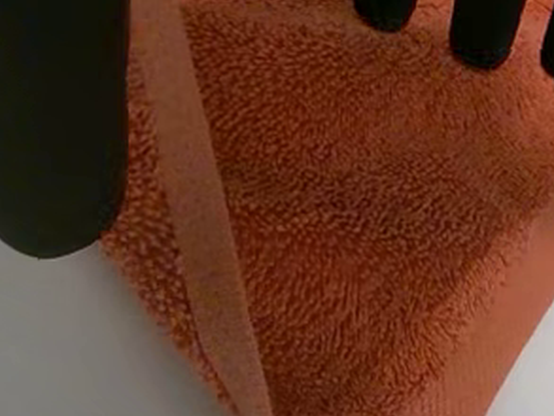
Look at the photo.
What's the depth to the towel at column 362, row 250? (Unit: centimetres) 16.3 cm
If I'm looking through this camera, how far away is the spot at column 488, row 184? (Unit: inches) 7.3 in
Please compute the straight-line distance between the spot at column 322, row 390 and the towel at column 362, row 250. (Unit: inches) 1.3 in
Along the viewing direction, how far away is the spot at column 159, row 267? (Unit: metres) 0.143 m
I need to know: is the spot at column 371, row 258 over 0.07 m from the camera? Yes
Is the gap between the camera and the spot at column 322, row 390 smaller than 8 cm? No
